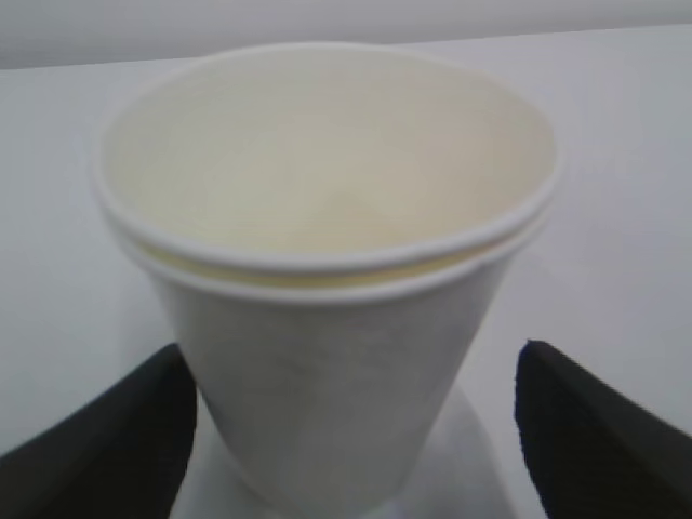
**Question:** Camera distance of point (42, 106)? Measure in cm. Digits only.
**Answer:** 24.7

**Question:** Camera distance of point (609, 224)? Measure in cm. Digits only.
**Answer:** 20.7

**Question:** Camera distance of point (530, 284)? Measure in cm. Digits only.
**Answer:** 17.8

